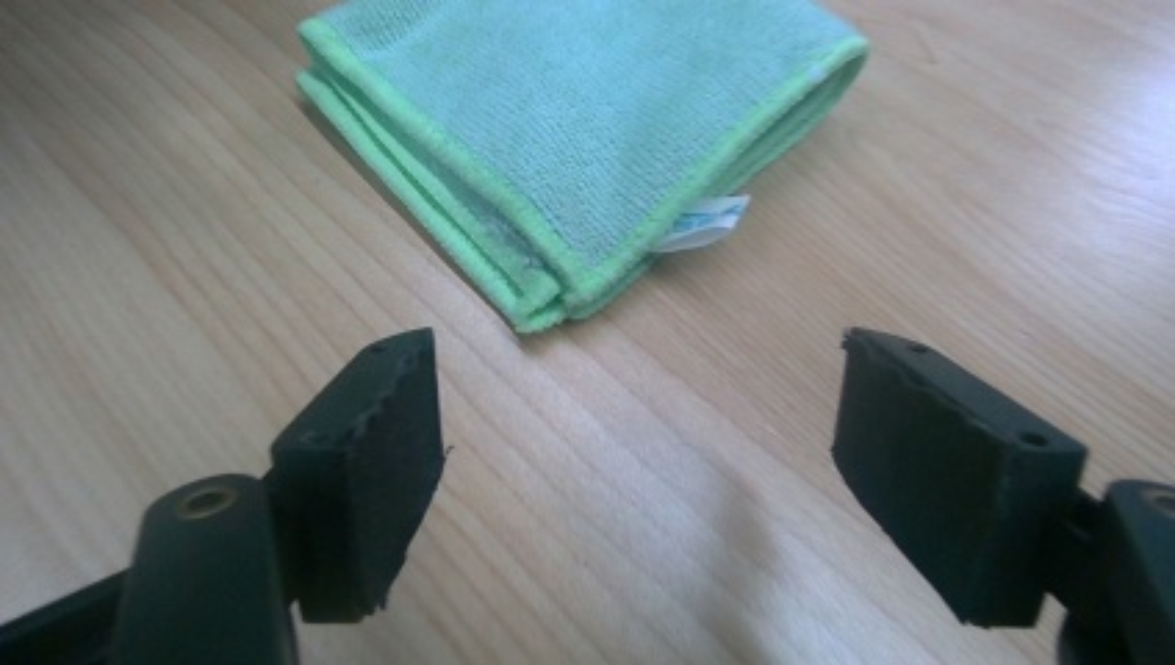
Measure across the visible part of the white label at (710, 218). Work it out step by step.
Actual size ~ 2.4 cm
Endpoints: (667, 251), (743, 195)
Size in pixels = sqrt((743 - 667)**2 + (251 - 195)**2) = 94 px
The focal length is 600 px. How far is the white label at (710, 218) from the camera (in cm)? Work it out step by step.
Depth = focal length * actual size / size in pixels = 600 * 2.4 / 94 = 15.3 cm
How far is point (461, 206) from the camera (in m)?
0.155
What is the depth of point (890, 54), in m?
0.205
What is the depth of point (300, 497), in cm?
6.6
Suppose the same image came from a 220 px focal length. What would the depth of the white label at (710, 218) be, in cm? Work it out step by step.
Depth = focal length * actual size / size in pixels = 220 * 2.4 / 94 = 5.6 cm
